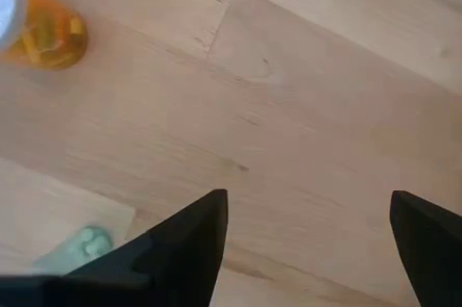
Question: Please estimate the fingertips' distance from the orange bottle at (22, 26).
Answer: 0.126 m

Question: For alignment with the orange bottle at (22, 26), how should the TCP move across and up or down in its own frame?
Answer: 0.108 m left, 0.053 m up

